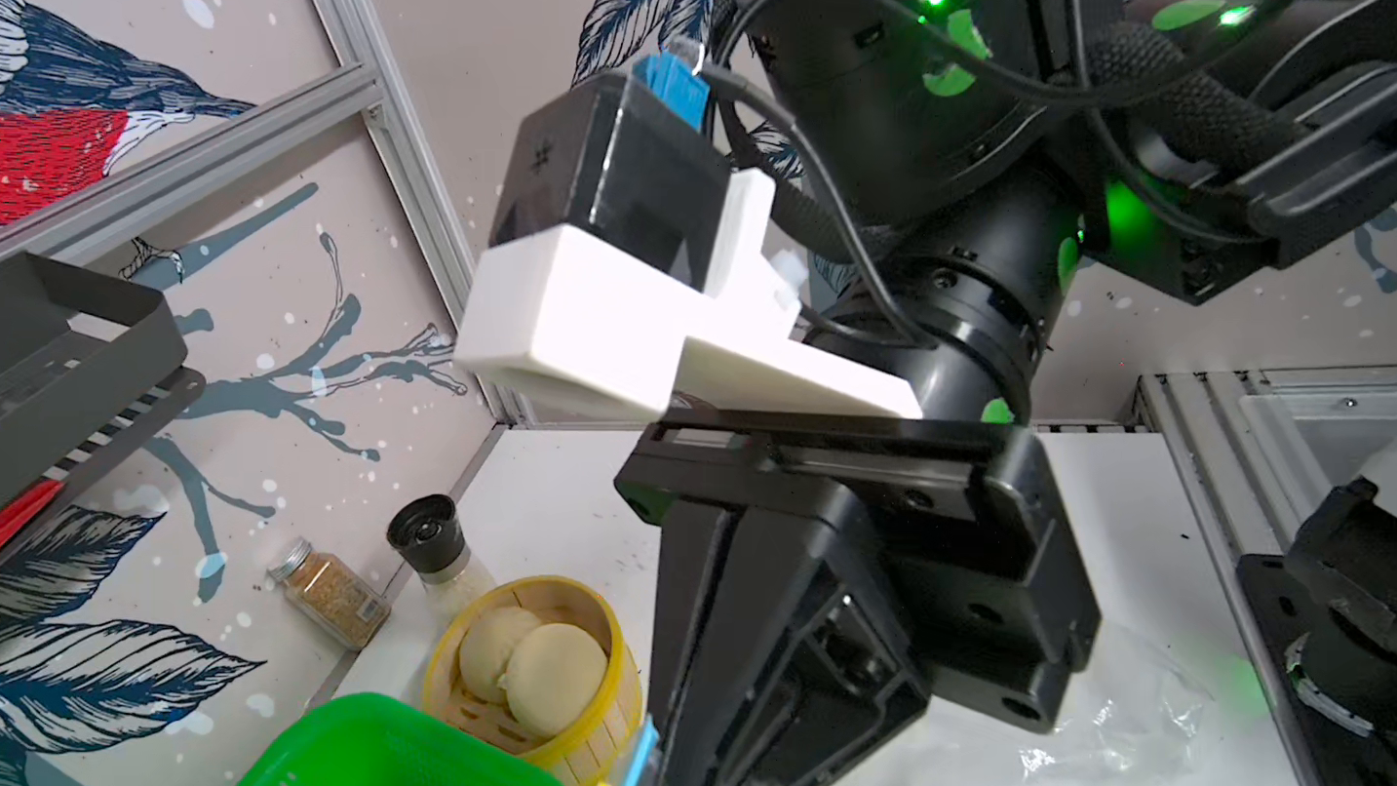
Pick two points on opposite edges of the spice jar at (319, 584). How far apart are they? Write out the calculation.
True size ~ 11.1 cm
Edge pixels: (285, 557), (377, 630)
Apparent size = sqrt((377 - 285)**2 + (630 - 557)**2) = 117 px
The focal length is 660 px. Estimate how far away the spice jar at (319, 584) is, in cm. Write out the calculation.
Depth = focal length * true size / apparent size = 660 * 11.1 / 117 = 62.6 cm
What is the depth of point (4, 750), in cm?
45.4
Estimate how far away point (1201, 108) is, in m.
0.15
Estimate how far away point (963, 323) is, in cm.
15.8
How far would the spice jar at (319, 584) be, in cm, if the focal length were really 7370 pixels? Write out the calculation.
Depth = focal length * true size / apparent size = 7370 * 11.1 / 117 = 699.2 cm
